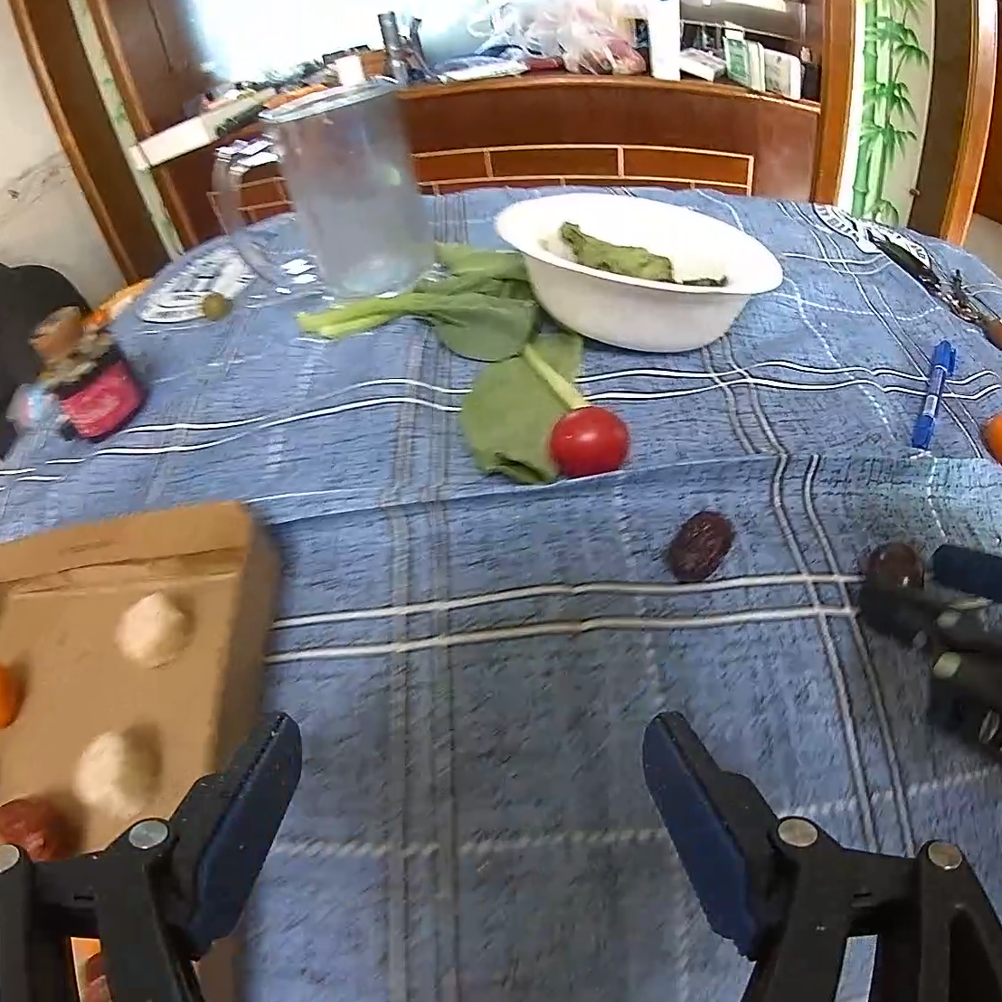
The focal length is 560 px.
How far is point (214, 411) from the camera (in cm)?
28.9
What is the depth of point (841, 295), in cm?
28.7
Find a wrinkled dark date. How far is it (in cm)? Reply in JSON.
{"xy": [704, 537], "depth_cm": 18.5}
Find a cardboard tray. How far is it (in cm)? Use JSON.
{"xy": [41, 602], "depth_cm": 23.0}
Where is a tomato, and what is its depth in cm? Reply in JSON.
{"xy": [589, 439], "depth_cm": 20.7}
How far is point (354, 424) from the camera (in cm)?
25.6
